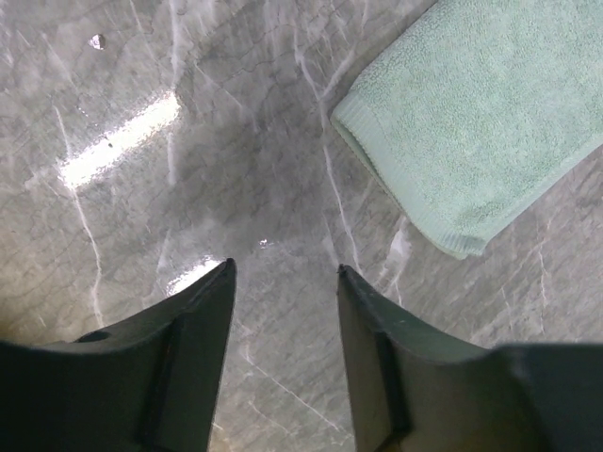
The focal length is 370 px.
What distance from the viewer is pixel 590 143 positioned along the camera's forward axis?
0.21 metres

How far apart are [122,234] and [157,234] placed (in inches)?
0.64

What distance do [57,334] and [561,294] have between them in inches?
12.57

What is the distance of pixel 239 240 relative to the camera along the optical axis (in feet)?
0.64

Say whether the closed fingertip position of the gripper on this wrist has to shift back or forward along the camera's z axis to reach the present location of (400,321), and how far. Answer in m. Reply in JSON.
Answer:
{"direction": "back", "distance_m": 0.060}

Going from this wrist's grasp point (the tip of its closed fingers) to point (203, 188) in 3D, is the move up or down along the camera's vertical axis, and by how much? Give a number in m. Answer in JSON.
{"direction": "up", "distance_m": 0.037}

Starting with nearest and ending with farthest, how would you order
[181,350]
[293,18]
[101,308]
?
1. [181,350]
2. [293,18]
3. [101,308]

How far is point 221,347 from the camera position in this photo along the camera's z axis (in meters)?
0.13

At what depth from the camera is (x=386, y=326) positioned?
3.35 inches

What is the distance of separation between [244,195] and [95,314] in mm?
99

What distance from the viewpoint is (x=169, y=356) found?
77mm

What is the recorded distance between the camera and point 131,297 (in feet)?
0.63

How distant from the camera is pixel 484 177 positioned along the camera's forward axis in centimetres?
21.1

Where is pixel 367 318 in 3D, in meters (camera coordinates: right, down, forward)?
(0.017, 0.022, 0.090)

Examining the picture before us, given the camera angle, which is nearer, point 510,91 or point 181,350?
point 181,350

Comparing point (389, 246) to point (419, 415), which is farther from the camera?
point (389, 246)

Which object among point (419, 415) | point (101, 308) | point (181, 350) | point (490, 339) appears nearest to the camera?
point (419, 415)

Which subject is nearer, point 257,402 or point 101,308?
point 101,308

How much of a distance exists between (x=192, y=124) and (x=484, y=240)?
0.565ft

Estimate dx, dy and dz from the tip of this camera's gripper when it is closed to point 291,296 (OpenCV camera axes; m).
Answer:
(0.001, 0.021, 0.063)

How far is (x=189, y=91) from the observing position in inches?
6.59

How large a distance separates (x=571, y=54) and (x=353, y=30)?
12.2cm

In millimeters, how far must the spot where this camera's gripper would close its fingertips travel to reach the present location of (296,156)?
66

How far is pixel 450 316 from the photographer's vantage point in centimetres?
24.3

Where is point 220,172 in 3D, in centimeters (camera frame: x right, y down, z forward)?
(-3.9, -2.7, 18.2)

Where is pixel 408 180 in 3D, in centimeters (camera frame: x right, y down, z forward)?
(5.8, -2.6, 19.8)

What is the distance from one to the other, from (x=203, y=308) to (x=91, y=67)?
4.85 inches
